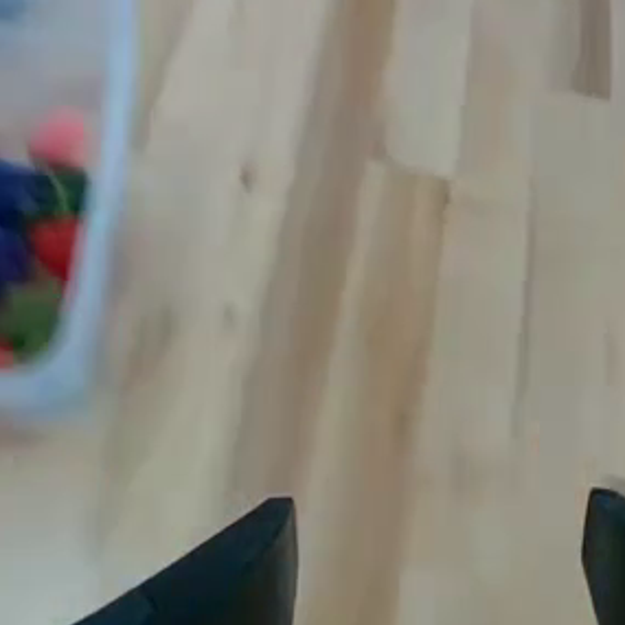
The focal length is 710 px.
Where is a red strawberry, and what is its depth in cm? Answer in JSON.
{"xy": [53, 233], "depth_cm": 28.9}
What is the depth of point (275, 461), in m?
0.30
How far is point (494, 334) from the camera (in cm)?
34.4
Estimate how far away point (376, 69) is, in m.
0.39
